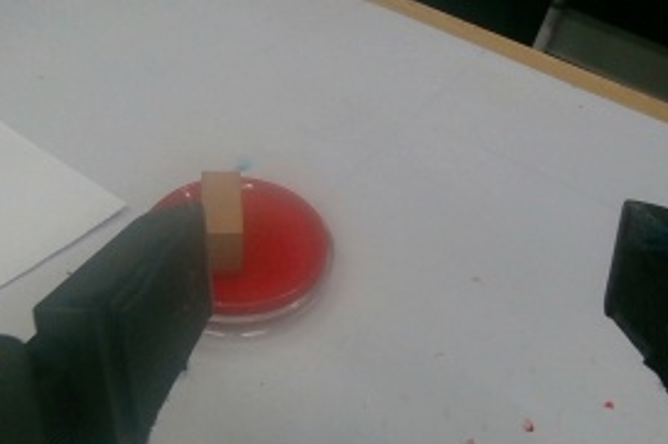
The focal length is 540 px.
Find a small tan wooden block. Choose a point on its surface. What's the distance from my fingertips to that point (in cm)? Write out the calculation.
Where the fingertips would meet: at (409, 246), depth ≈ 11.2 cm
Small tan wooden block: at (222, 182), depth ≈ 20.7 cm
Forward = object depth - fingertip depth = 20.7 - 11.2 = 9.5 cm
Right of the fingertips ≈ -6.5 cm
Down from the fingertips ≈ -1.9 cm
Total distance = sqrt(forward^2 + right^2 + down^2) = sqrt(9.5^2 + (-6.5)^2 + (-1.9)^2) = 11.7 cm
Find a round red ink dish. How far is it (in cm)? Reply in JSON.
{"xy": [261, 295], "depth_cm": 19.9}
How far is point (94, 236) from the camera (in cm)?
22.3
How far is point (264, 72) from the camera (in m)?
0.35
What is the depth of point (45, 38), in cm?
33.1
